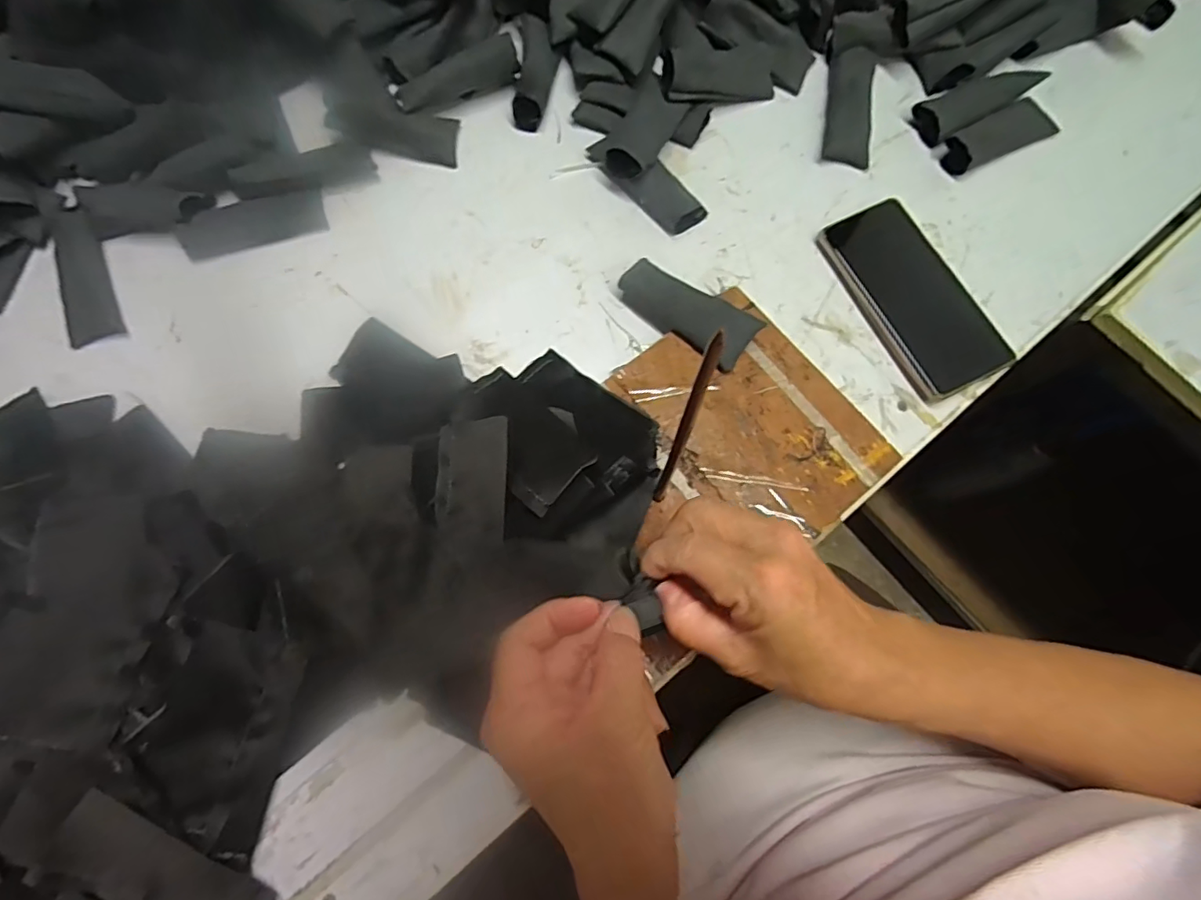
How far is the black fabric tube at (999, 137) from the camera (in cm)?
46.5
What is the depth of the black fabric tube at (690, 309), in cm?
41.2
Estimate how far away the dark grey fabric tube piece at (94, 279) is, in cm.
42.5
